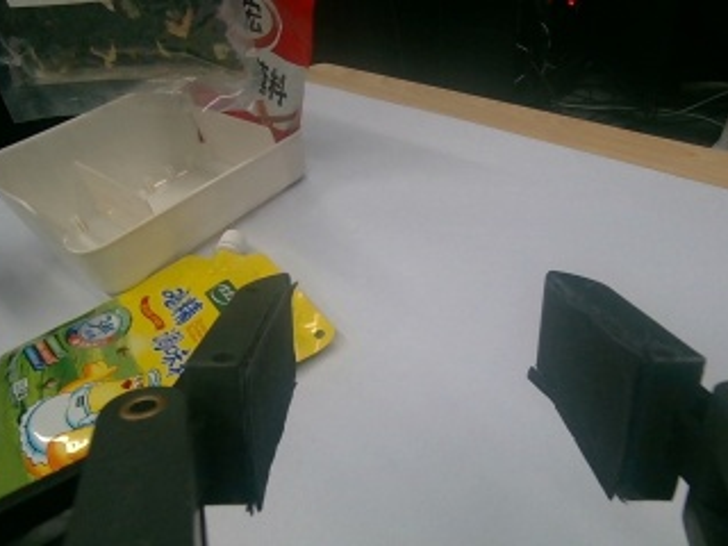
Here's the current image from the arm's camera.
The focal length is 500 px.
**Question:** Give me the depth of the spot at (394, 199).
**Answer:** 42.9 cm

**Question:** Give me the depth of the spot at (394, 151).
**Answer:** 49.0 cm

**Question:** Give me the depth of the spot at (246, 312).
**Answer:** 8.4 cm

**Question:** Give me the depth of the spot at (180, 164).
**Answer:** 50.6 cm

**Question:** Give me the depth of the spot at (1, 481).
**Answer:** 26.4 cm

**Question:** Give me the depth of the spot at (403, 194).
**Answer:** 43.3 cm

**Question:** Looking at this photo, what's the depth of the spot at (381, 346)?
**Answer:** 31.2 cm

